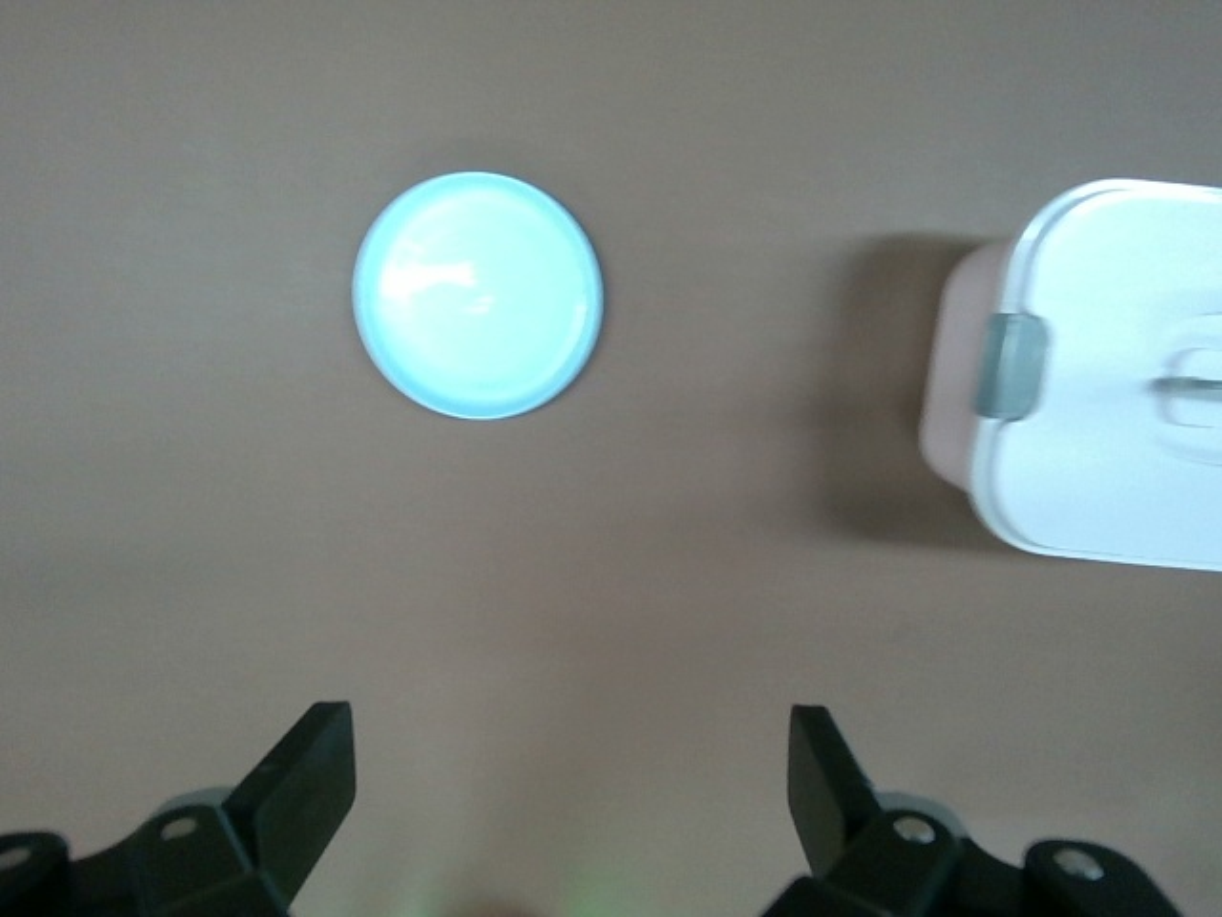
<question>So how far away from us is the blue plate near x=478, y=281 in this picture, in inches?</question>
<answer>22.6 in</answer>
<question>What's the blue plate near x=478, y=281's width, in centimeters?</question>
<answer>19.0 cm</answer>
